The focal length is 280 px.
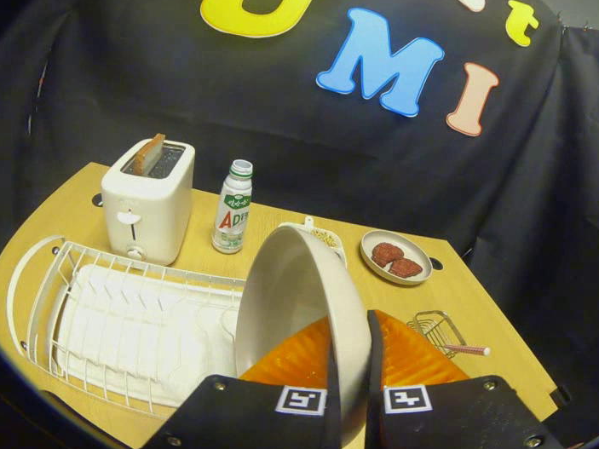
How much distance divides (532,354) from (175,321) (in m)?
0.702

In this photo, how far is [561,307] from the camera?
2.038 ft

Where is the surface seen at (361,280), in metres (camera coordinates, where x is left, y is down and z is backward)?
(-0.127, 0.138, -0.570)

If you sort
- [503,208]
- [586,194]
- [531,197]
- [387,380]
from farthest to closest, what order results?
[503,208] > [531,197] > [586,194] > [387,380]

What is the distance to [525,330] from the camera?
0.739 metres

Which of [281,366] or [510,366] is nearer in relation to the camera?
[281,366]

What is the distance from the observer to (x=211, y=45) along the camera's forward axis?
555mm

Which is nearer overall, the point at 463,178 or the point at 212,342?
the point at 212,342

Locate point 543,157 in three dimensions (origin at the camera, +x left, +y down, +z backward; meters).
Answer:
(-0.953, -0.299, -0.763)

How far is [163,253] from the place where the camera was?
0.416 m

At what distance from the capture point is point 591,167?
564mm

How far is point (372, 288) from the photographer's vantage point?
0.557 metres

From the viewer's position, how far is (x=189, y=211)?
1.824ft

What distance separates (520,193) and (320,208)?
80.6 centimetres

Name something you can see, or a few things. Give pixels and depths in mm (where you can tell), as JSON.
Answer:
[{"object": "table", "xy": [488, 365], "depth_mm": 386}, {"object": "small wire basket", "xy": [437, 330]}, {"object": "small bottle", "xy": [233, 207], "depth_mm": 458}, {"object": "plate", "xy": [296, 305]}, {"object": "small bowl", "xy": [354, 313], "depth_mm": 111}, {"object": "white toaster", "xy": [147, 201], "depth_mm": 352}]

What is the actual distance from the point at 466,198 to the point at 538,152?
40.6 centimetres

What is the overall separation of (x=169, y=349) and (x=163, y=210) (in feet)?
0.727

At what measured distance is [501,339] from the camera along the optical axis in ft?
1.468
